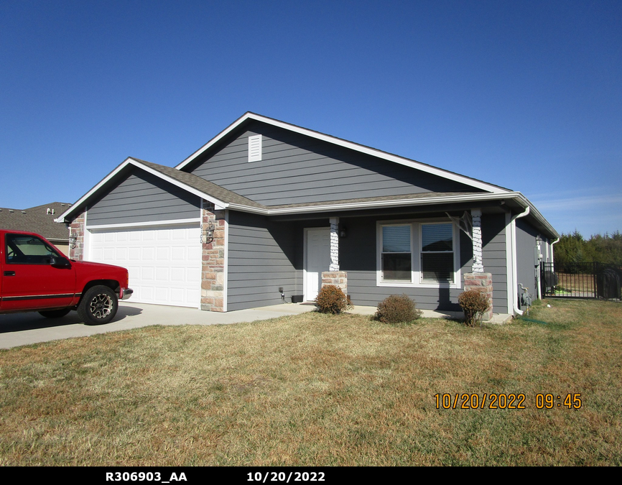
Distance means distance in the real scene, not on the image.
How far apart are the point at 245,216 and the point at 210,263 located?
1647mm

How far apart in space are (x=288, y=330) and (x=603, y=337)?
20.0 ft

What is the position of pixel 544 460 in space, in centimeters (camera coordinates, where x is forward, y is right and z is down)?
(299, 176, 165)

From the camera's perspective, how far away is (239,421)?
12.1ft

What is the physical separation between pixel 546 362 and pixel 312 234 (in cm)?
813

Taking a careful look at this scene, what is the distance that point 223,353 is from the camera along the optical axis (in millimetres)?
6094

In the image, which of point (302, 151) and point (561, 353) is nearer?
point (561, 353)

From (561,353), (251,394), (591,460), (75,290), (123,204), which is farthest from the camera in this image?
(123,204)

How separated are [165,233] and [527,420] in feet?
34.4

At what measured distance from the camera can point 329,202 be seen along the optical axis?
37.1 feet

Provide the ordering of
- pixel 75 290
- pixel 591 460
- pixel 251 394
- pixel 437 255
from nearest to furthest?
pixel 591 460 → pixel 251 394 → pixel 75 290 → pixel 437 255

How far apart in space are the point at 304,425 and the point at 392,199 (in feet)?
24.1

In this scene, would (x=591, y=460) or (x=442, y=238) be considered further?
(x=442, y=238)

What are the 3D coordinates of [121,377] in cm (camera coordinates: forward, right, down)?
(492, -235, 168)

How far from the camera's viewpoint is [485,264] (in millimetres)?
9906

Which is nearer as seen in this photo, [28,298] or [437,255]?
[28,298]

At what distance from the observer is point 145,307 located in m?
11.1

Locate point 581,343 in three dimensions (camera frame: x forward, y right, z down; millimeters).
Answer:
(6965, 4764, 1784)

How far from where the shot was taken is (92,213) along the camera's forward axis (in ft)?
43.4

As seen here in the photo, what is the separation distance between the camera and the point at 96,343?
21.5ft

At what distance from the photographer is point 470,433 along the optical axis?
11.4ft

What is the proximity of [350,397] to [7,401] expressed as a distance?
358cm

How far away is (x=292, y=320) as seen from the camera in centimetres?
913
